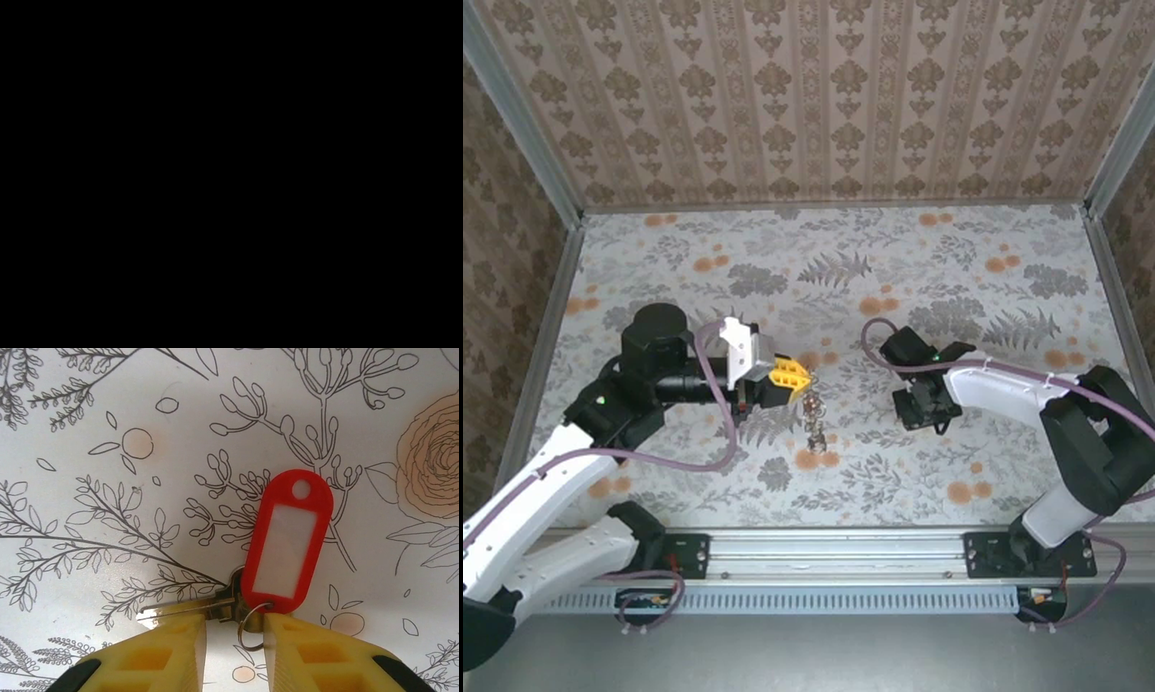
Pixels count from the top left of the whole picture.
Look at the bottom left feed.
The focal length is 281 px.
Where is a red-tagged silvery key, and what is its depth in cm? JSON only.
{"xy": [287, 540], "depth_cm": 8.9}
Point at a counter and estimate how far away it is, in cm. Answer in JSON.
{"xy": [108, 419], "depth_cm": 7.9}
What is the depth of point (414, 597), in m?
0.100
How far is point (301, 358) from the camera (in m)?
0.077
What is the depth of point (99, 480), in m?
0.084
